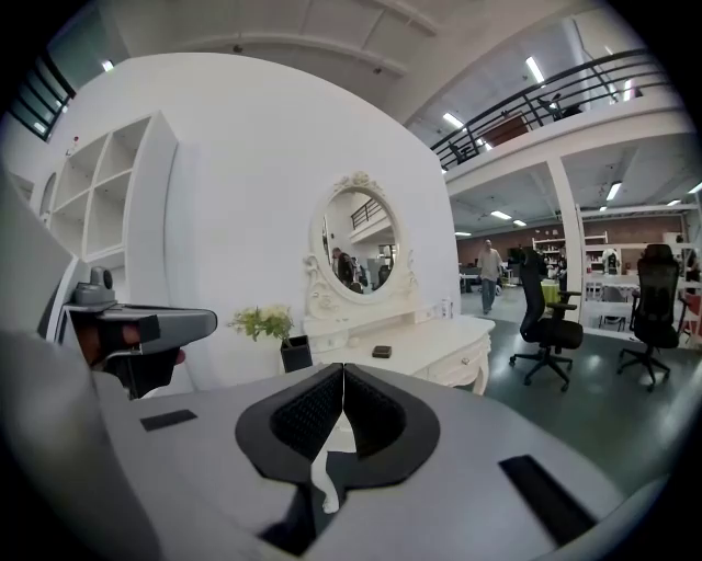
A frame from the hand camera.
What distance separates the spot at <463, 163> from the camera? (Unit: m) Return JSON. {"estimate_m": 2.266}
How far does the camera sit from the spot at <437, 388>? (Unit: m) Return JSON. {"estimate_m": 0.072}
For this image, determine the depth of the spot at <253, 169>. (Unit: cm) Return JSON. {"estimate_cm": 64.5}
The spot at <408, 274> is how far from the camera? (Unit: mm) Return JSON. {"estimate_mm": 955}
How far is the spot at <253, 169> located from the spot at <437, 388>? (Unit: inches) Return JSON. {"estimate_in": 38.3}
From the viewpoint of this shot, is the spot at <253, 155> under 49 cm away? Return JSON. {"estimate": false}
